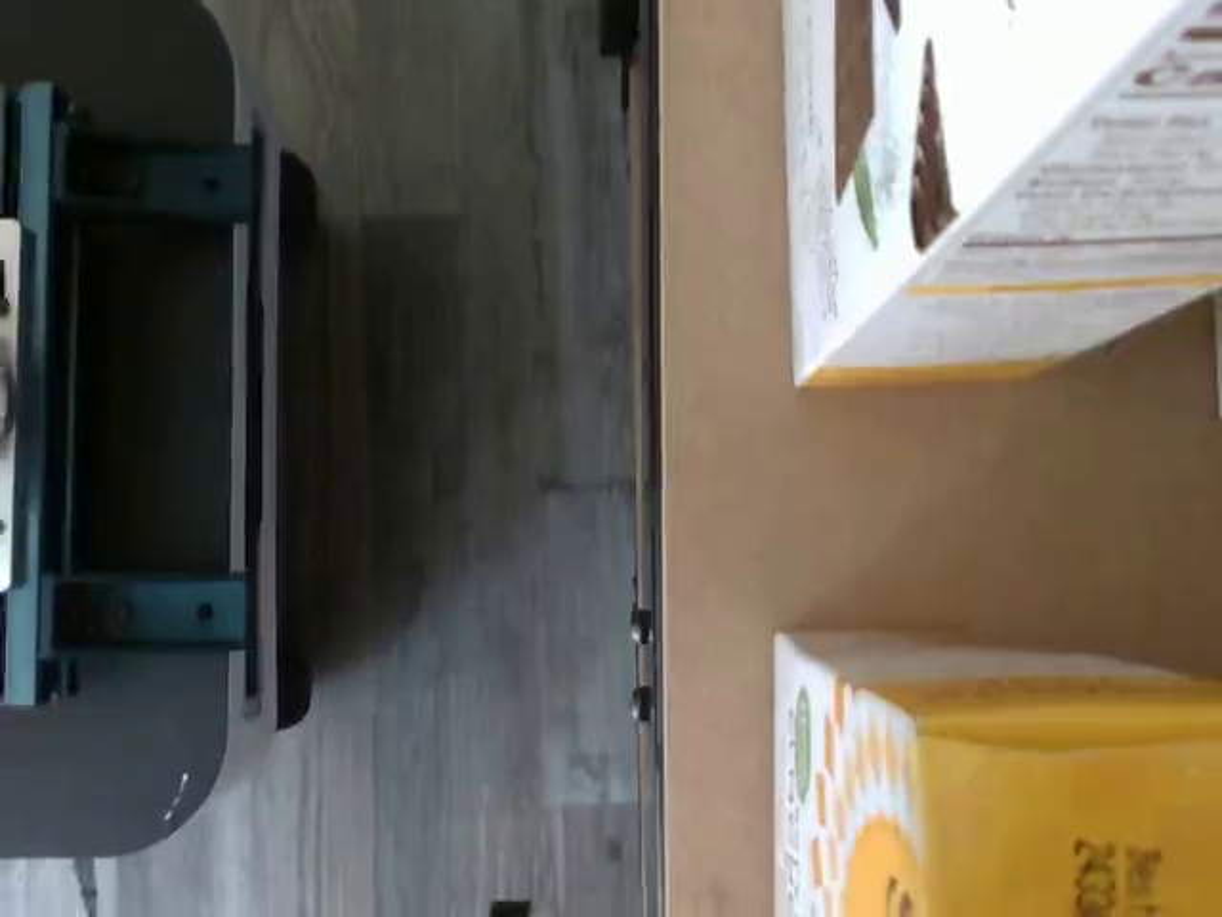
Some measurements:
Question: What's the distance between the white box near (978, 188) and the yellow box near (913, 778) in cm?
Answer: 6.3 centimeters

